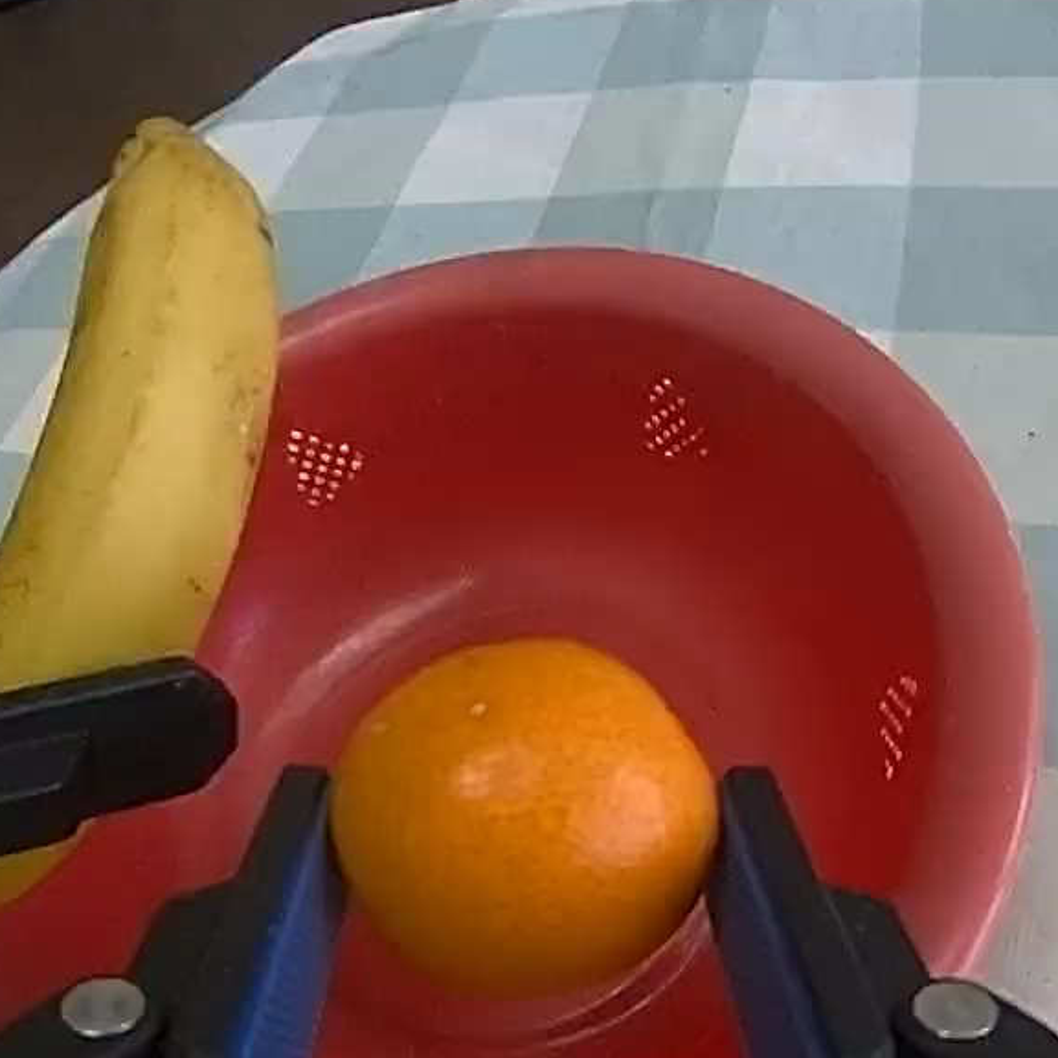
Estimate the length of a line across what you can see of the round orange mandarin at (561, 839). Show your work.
Physical size ≈ 3.6 cm
Edge pixels: (333, 839), (715, 839)
Size in the image = 715 − 333 = 382 px
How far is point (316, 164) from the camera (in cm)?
36.8
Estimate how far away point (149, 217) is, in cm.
14.1
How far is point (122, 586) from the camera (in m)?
0.133
